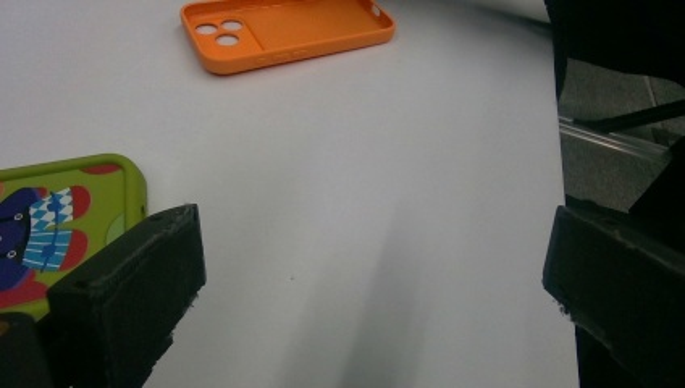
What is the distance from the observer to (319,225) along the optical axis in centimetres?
17.5

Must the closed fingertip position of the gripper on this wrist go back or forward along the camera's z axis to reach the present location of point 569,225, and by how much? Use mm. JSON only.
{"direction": "back", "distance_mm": 33}

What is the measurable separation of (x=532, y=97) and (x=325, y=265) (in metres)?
0.21

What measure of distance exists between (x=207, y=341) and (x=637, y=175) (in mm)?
1333

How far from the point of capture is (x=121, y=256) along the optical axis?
0.206 feet

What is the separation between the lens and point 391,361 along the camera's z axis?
0.466ft

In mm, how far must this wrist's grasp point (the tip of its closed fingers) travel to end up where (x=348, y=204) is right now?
72

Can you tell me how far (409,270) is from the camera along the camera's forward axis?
0.17 metres

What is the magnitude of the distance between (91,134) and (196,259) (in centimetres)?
15.8

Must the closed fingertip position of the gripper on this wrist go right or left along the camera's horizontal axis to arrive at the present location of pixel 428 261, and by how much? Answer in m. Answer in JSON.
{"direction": "right", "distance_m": 0.032}

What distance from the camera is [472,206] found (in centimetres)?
19.3

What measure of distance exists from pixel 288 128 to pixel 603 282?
17.4 cm

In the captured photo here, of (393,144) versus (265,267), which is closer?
(265,267)

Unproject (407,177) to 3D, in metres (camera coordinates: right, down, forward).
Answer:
(0.038, -0.009, 0.200)

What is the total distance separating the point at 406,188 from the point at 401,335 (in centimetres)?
7.9

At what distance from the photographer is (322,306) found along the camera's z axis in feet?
0.50

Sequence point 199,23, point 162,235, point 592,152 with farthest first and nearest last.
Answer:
point 592,152
point 199,23
point 162,235

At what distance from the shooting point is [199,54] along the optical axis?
22.8 cm

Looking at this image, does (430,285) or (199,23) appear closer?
(430,285)

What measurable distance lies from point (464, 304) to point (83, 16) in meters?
0.32

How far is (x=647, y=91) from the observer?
1.32 metres

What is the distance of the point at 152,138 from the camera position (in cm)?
19.6

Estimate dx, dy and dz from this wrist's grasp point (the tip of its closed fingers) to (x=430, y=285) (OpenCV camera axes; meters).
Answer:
(0.031, 0.036, 0.051)

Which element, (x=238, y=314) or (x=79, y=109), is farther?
(x=79, y=109)

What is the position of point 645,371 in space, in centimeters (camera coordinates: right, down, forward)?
(5.6, 3.3, 6.4)

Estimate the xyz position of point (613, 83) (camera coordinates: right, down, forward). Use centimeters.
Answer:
(104.1, -42.0, 132.5)

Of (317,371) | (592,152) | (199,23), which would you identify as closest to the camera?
(317,371)
